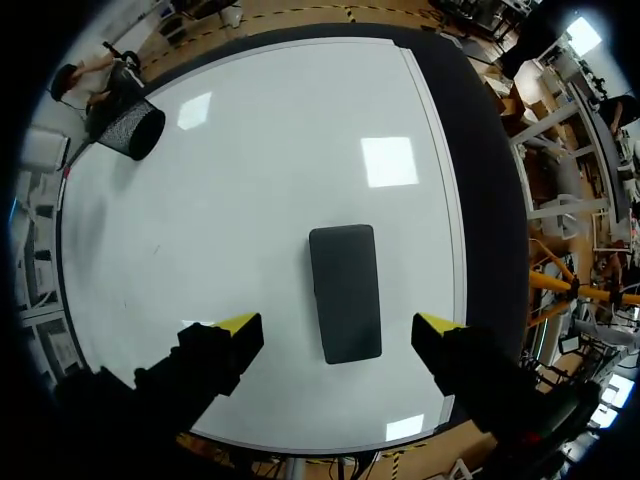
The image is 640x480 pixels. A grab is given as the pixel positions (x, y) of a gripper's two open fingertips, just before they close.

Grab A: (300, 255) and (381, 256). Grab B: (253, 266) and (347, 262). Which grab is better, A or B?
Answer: A

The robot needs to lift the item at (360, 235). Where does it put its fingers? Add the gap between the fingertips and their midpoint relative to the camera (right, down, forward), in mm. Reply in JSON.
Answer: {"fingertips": [[304, 294], [384, 286]], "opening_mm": 70, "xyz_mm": [10, 43, 177]}

